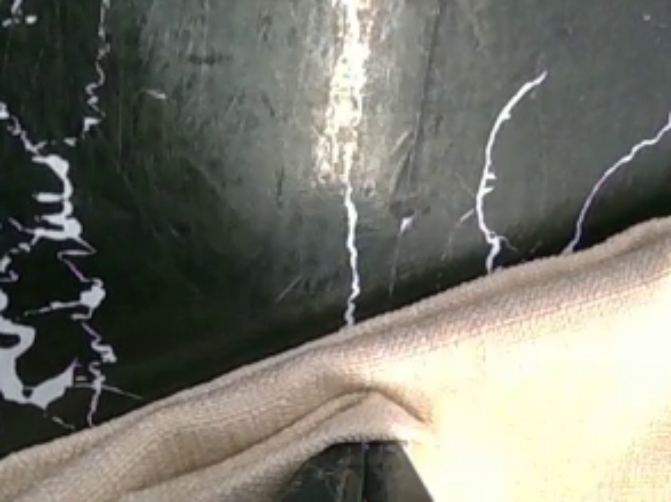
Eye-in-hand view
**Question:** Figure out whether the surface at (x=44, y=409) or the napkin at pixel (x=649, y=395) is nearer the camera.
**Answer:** the surface at (x=44, y=409)

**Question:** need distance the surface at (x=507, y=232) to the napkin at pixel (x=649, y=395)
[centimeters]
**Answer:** 4.8 centimeters

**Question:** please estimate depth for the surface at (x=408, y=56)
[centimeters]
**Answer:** 13.0 centimeters

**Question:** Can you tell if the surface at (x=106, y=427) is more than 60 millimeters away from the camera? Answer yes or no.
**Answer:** yes

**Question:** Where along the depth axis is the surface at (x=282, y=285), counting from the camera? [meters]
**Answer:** 0.136 meters

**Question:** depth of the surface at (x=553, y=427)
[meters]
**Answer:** 0.163 meters

